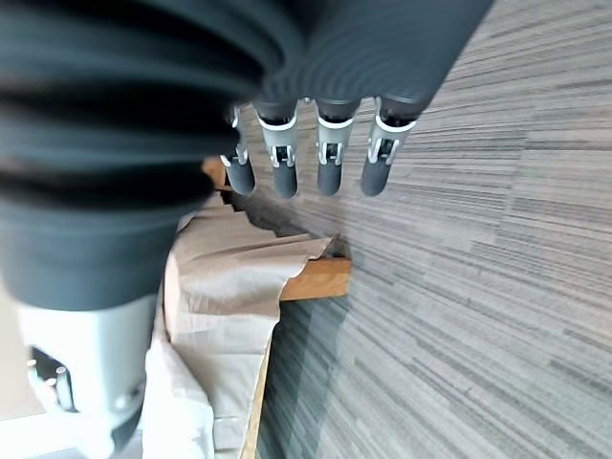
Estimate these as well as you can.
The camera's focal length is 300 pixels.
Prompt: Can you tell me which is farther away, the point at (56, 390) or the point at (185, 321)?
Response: point at (185, 321)

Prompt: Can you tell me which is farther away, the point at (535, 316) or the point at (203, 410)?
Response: point at (203, 410)

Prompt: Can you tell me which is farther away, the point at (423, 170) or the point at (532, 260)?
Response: point at (423, 170)

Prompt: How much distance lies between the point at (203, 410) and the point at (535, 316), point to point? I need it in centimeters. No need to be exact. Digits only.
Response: 71

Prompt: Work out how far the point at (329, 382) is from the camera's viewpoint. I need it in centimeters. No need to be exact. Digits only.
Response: 95

